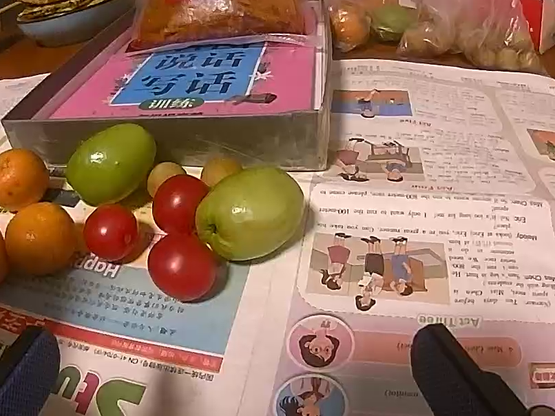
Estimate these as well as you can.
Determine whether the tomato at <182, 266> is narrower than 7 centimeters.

yes

